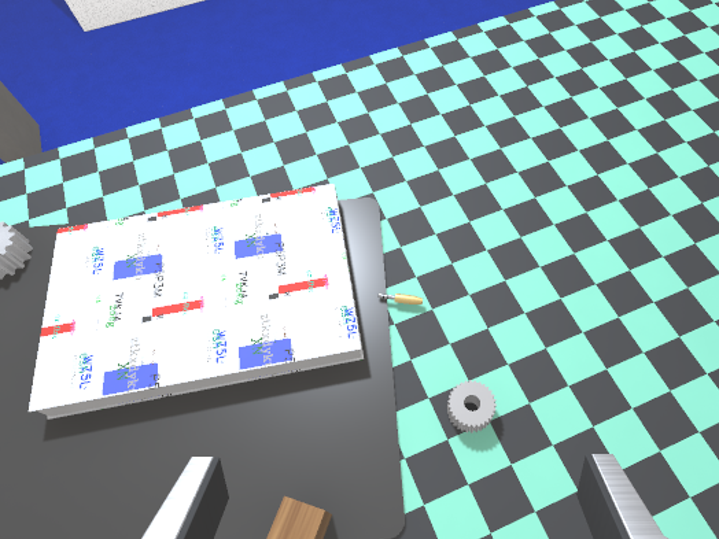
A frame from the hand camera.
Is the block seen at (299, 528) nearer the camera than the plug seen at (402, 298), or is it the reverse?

The block

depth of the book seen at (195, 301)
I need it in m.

0.397 m

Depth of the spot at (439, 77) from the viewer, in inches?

21.3 in

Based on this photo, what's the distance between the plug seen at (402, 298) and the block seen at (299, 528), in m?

0.180 m

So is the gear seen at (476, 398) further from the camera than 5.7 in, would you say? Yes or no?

Yes

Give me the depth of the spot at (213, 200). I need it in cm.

48.1 cm

